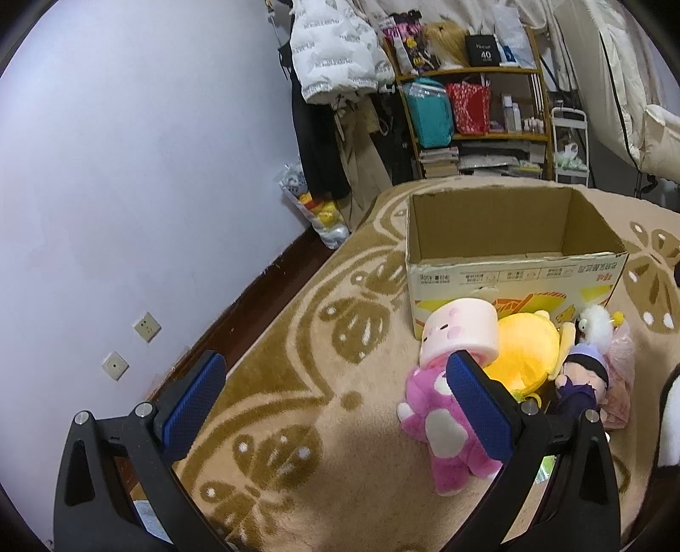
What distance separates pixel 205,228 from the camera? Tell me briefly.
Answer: Approximately 95.1 centimetres.
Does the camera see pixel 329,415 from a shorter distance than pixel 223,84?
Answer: Yep.
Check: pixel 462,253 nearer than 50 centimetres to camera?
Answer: Yep.
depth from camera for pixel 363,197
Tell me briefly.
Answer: The camera is 123.8 centimetres from pixel 363,197.
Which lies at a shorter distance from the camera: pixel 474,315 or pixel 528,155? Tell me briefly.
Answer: That's pixel 474,315.
